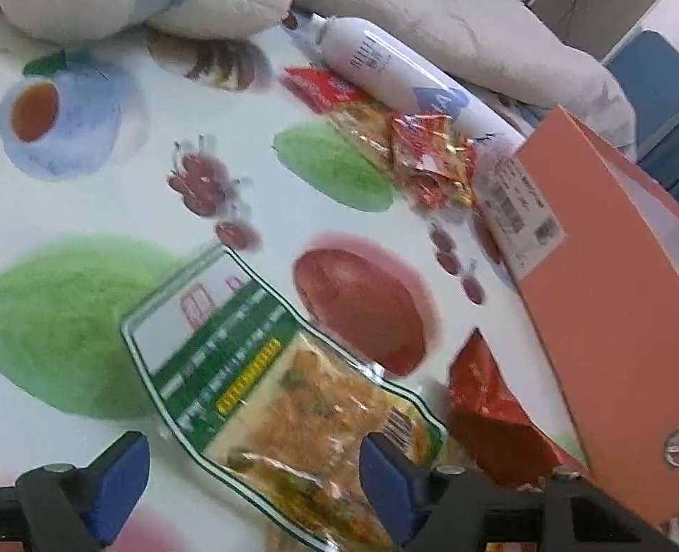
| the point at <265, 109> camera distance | 14 in |
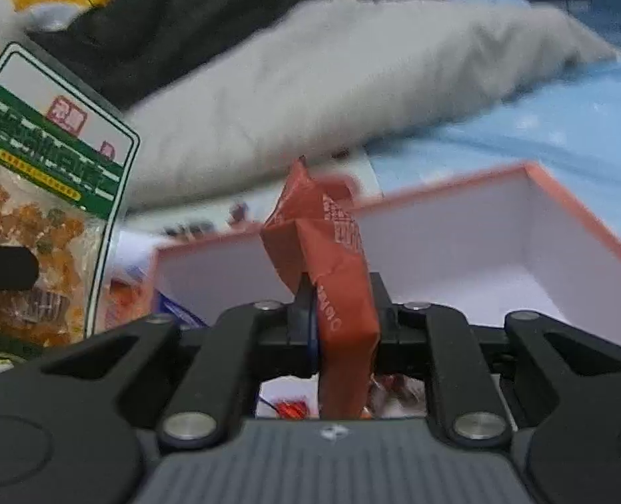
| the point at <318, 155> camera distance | 25 in |
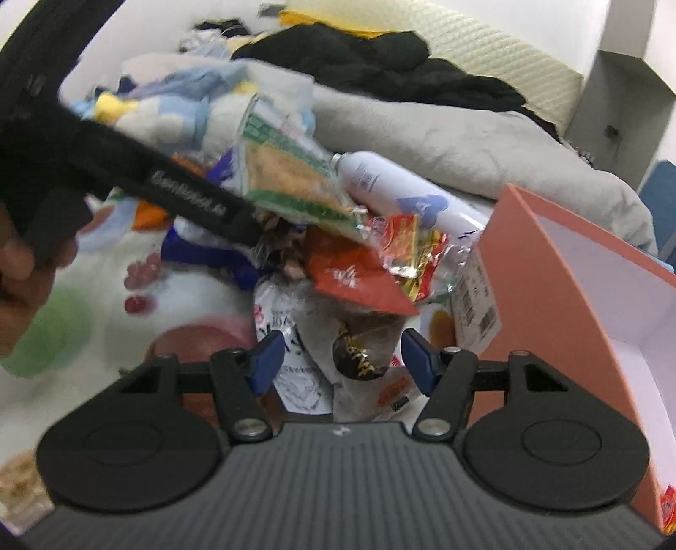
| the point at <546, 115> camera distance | 57 in |
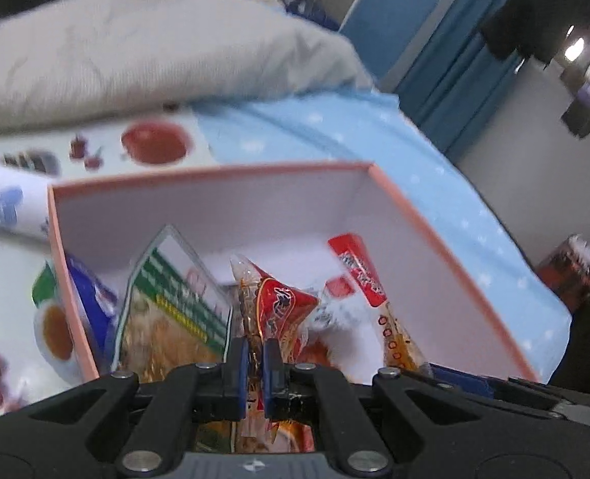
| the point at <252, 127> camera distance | 23 in |
